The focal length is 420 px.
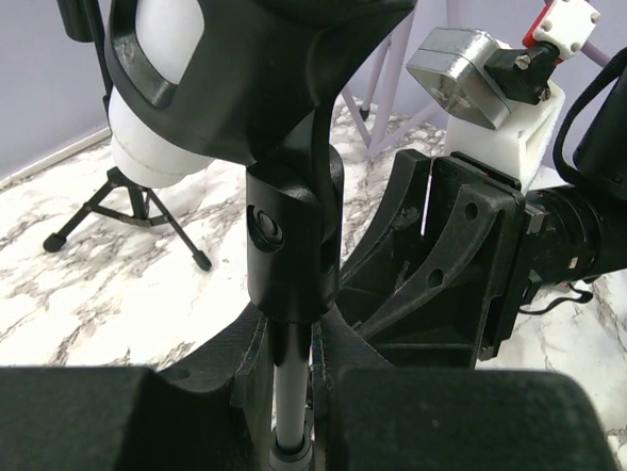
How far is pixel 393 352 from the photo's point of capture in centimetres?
20.0

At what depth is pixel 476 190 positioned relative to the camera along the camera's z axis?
0.176 metres

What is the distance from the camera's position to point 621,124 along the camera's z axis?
7.69 inches

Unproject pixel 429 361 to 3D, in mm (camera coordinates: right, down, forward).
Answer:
(57, 62, 203)

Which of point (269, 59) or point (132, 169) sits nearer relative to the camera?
point (269, 59)

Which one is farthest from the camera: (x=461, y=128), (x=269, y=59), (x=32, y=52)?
(x=32, y=52)

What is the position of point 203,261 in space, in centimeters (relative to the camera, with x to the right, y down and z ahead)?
(-11.5, 2.8, 43.9)

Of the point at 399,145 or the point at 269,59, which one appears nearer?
the point at 269,59

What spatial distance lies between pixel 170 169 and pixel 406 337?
0.474 ft

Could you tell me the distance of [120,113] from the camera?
0.285 feet

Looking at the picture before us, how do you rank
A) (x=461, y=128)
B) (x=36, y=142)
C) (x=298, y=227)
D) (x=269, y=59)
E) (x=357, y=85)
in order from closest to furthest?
(x=269, y=59) < (x=298, y=227) < (x=461, y=128) < (x=36, y=142) < (x=357, y=85)

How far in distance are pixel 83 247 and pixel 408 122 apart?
0.509 meters

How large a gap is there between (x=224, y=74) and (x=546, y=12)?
6.03 inches

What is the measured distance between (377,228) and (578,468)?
7.96 inches

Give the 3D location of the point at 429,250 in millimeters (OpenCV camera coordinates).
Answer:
(65, 9, 232)

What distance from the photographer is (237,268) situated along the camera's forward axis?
45.3cm

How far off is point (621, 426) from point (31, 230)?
2.043 ft

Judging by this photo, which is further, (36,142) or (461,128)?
(36,142)

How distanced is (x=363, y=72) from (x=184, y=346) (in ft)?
1.949

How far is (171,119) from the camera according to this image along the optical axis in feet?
0.262

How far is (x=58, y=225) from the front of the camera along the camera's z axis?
1.551 ft

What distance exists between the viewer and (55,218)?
0.480 m

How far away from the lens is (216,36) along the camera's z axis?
0.066 metres
